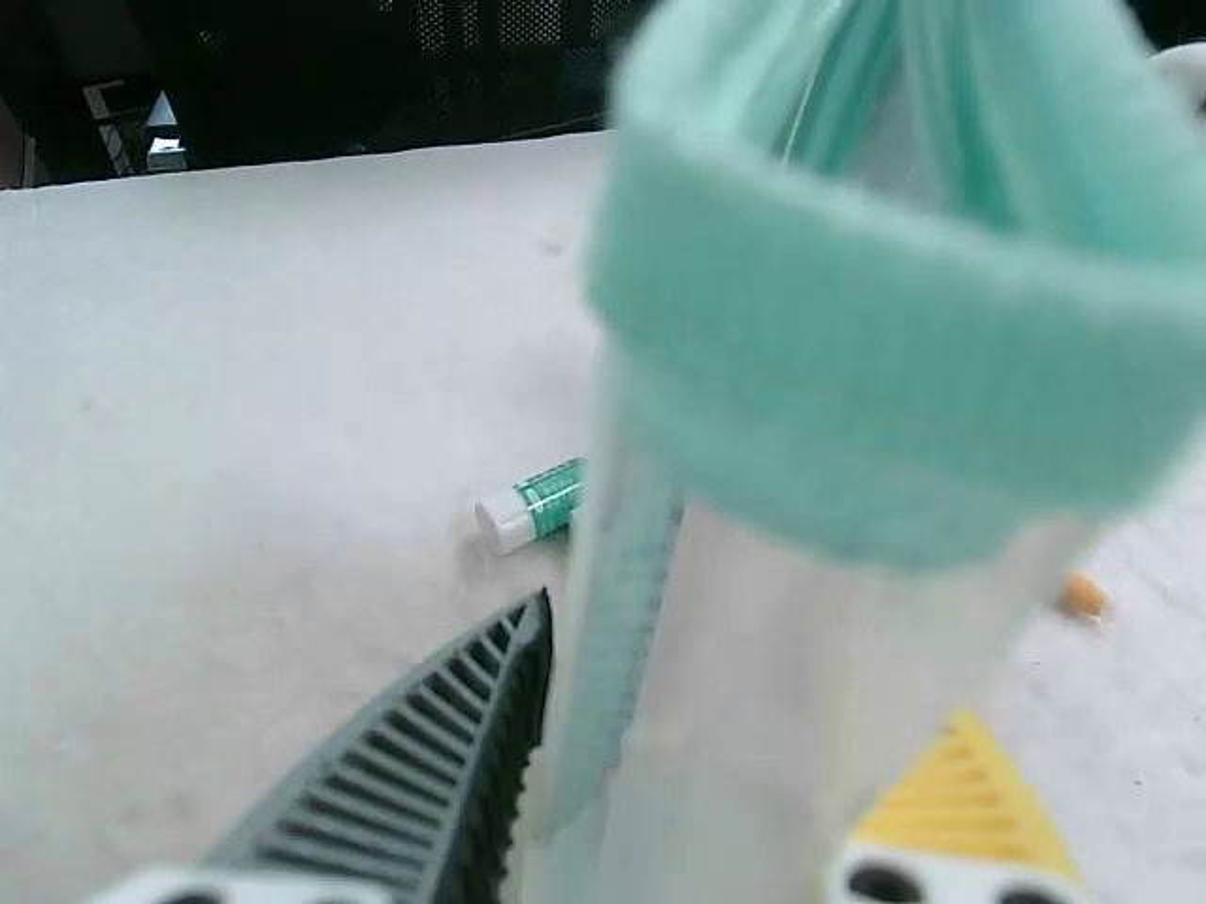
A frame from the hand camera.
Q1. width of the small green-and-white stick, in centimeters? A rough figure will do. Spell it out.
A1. two centimetres

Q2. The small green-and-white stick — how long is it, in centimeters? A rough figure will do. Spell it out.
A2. three centimetres

